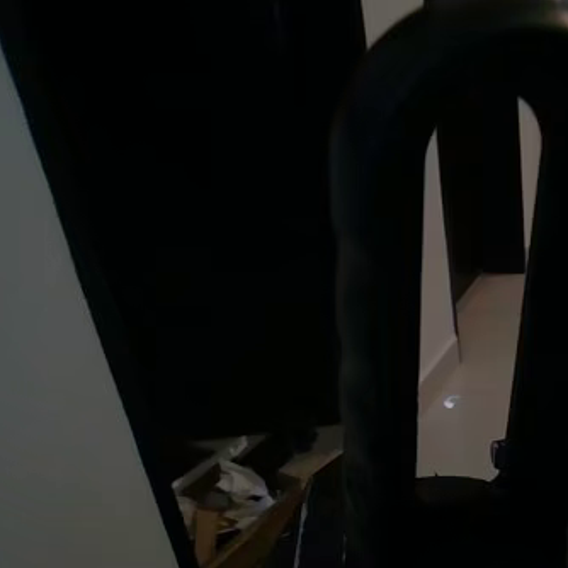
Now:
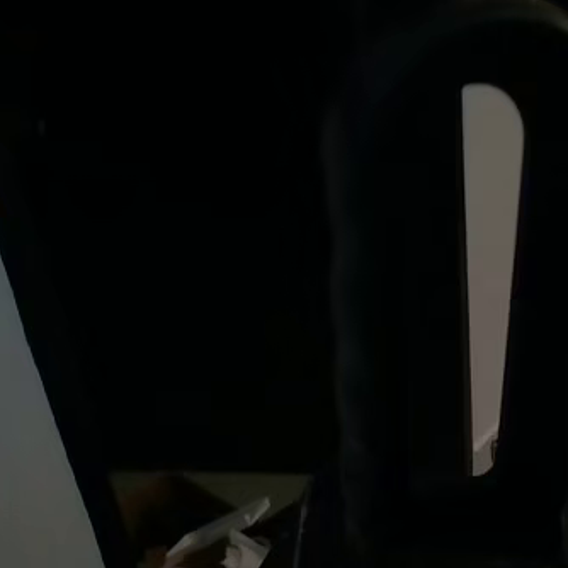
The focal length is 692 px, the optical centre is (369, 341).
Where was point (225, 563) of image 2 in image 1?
[220, 485]
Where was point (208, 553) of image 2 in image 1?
[204, 480]
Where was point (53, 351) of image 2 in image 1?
[96, 289]
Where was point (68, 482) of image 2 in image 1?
[113, 393]
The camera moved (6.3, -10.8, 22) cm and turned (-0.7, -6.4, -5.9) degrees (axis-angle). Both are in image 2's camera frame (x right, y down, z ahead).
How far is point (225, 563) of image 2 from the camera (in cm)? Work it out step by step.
In image 1: (220, 485)
Lens distortion: small
With the camera's turn undone = (220, 485) rotated by (0.7, 6.4, 5.9) degrees = (286, 462)
Disparity in y = 462 - 563 = -101 px
Pixels from centre = 462 - 341 = 121 px
Depth = (focal length * move down - pixels from centre * move ahead) / disparity = (692 * (-10.8) - 121 * 22) / (-101) = (-7473.6 - 2662) / (-101) = -10135.6 / (-101) = 100.4 cm
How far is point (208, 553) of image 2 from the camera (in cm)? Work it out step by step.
In image 1: (204, 480)
Lens distortion: small
With the camera's turn undone = (204, 480) rotated by (0.7, 6.4, 5.9) degrees = (271, 455)
Disparity in y = 455 - 553 = -98 px
Pixels from centre = 455 - 341 = 114 px
Depth = (focal length * move down - pixels from centre * move ahead) / disparity = (692 * (-10.8) - 114 * 22) / (-98) = (-7473.6 - 2508) / (-98) = -9981.6 / (-98) = 101.9 cm
